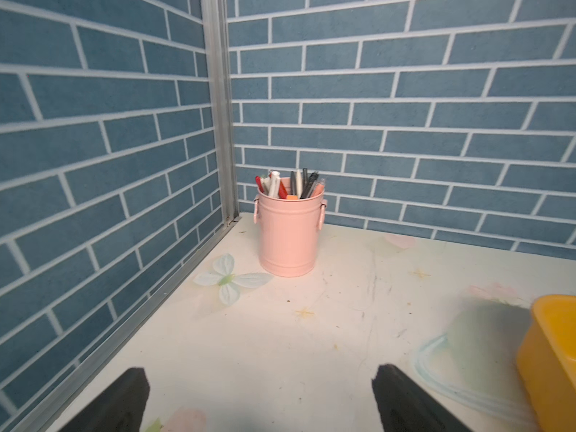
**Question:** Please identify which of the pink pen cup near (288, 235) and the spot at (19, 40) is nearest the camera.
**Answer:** spot at (19, 40)

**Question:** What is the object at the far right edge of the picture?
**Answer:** Part of a yellow container

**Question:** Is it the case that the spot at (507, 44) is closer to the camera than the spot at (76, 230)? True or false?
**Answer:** False.

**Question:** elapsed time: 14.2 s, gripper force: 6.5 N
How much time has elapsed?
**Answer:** The elapsed time is 14.2 s.

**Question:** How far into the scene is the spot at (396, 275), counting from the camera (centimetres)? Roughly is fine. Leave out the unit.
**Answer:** 38

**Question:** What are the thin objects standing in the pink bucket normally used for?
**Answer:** Writing or drawing

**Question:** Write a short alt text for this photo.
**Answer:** A pink bucket of pens stands on a pale floral surface in a corner with blue brick-patterned walls.

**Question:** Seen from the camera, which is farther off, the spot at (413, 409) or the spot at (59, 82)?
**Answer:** spot at (59, 82)

